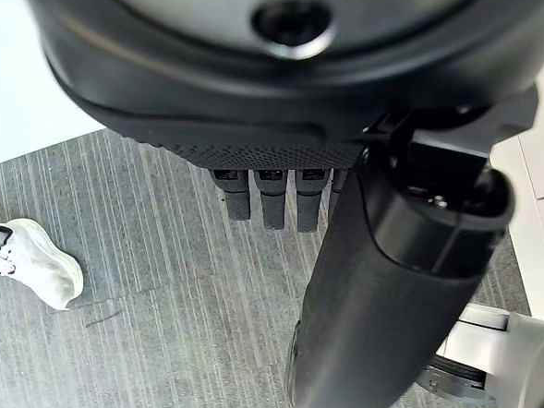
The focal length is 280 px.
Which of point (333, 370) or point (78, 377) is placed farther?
point (78, 377)

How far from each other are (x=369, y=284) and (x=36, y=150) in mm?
945

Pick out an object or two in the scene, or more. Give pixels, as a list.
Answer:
- grey striped floor (143,302)

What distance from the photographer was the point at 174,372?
0.647 m

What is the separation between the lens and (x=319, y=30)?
46mm

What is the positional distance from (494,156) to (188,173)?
0.638 metres

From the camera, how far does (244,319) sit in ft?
2.044

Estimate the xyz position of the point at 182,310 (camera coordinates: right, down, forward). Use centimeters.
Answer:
(-20.4, 24.6, 65.2)

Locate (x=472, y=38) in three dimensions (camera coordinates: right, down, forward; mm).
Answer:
(29, -24, 40)

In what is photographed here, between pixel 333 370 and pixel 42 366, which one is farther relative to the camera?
pixel 42 366

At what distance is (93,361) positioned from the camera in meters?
0.685

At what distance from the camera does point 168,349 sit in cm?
65.3

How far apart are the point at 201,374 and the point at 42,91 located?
0.657 metres

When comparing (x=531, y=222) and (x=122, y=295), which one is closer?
(x=531, y=222)

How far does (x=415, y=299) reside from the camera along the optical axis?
58 millimetres

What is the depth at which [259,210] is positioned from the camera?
2.085 ft

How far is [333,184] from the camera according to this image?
0.122m

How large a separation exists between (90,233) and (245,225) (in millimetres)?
383
